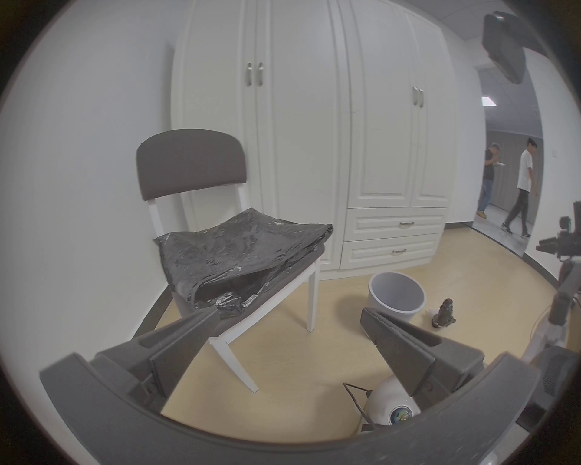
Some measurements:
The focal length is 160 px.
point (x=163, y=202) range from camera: 602 millimeters
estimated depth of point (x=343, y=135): 591 millimeters
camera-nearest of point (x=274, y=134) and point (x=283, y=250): point (x=283, y=250)
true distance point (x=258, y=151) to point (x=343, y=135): 370 millimeters
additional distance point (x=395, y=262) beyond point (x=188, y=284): 729 millimeters
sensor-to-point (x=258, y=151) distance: 605 millimeters
